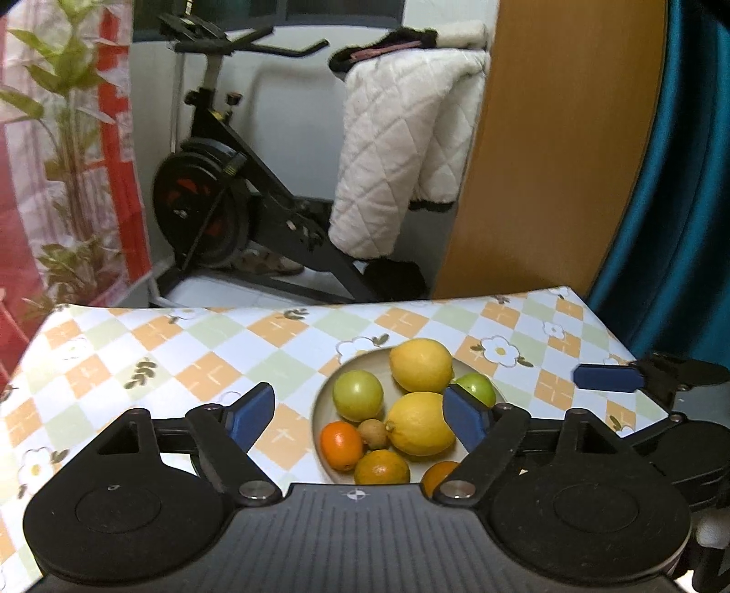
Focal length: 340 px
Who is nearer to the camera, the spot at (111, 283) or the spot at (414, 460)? The spot at (414, 460)
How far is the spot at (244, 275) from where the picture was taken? ~129.4 cm
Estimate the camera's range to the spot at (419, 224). ~124.1 cm
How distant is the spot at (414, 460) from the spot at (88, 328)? ~44.0 cm
